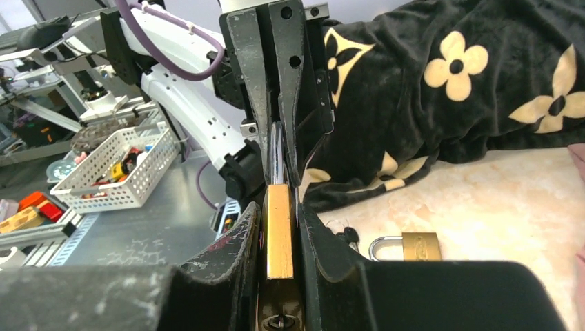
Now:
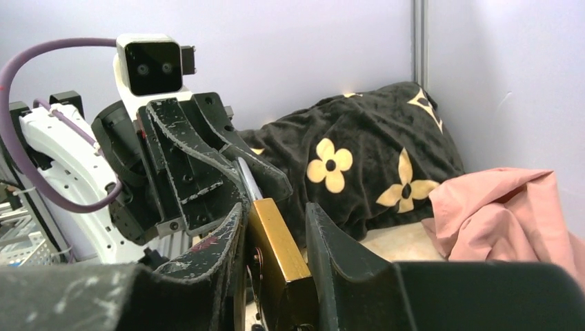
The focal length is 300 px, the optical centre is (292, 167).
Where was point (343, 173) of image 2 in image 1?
[471, 77]
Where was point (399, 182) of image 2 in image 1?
[549, 93]
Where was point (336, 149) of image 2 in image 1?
[468, 46]
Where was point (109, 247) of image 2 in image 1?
[214, 138]
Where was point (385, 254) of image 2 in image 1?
[508, 179]
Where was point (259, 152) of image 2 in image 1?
[368, 48]
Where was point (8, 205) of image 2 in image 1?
[141, 98]
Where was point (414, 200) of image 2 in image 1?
[565, 118]
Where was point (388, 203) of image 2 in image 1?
[525, 120]
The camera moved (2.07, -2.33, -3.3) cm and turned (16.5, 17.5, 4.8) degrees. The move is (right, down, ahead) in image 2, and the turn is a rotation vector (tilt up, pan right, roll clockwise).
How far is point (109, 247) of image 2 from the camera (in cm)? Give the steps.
Same point in image 1: (214, 138)
Lens distortion: small
With the camera's turn undone = (214, 138) rotated by (-16.5, -17.5, -4.8) degrees = (102, 240)
Parallax in x = 102 − 109 = -7 px, too small to triangulate
Estimated depth ≈ 44.8 cm
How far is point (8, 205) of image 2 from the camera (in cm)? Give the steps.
Same point in image 1: (141, 98)
Lens distortion: small
With the camera's turn undone = (141, 98) rotated by (-16.5, -17.5, -4.8) degrees = (2, 200)
Parallax in x = 2 − 8 = -6 px, too small to triangulate
Estimated depth ≈ 109.6 cm
